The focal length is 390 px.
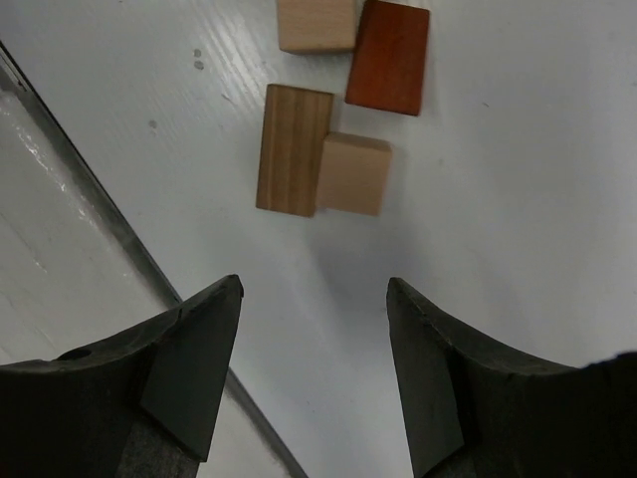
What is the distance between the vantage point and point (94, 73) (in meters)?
0.190

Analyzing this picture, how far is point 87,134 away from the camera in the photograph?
202mm

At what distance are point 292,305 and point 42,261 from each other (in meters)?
0.150

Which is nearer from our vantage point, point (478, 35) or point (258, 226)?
point (478, 35)

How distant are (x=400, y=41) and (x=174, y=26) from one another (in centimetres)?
10.4

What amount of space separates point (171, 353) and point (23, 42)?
0.194 meters

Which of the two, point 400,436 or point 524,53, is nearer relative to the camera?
point 524,53

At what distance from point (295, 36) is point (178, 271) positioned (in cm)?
14.6

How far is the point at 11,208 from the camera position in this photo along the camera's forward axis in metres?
0.217

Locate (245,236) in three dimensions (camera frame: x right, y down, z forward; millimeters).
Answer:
(-45, 0, 218)

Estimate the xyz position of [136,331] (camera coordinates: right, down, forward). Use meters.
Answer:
(-0.045, 0.022, 0.092)

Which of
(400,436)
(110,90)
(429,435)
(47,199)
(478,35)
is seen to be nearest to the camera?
(429,435)

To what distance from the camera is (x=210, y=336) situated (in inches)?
4.40

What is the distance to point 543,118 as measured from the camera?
18.3 cm

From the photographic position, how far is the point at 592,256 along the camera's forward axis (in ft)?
0.680

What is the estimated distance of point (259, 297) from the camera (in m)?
0.232

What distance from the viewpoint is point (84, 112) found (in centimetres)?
19.8

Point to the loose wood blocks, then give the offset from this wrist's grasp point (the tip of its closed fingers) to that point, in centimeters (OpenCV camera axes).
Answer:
(295, 149), offset (-0.9, -5.9, 3.3)
